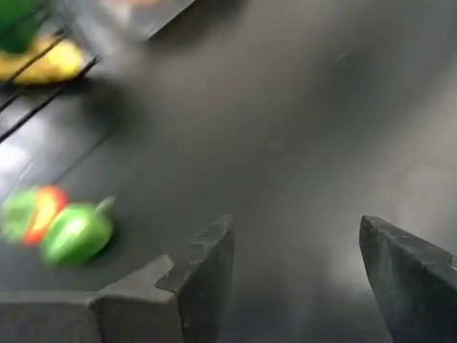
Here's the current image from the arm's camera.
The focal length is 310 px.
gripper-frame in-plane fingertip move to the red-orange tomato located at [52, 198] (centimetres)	left by 14.1, down by 2.1
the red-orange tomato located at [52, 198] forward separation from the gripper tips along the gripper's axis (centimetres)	7.0
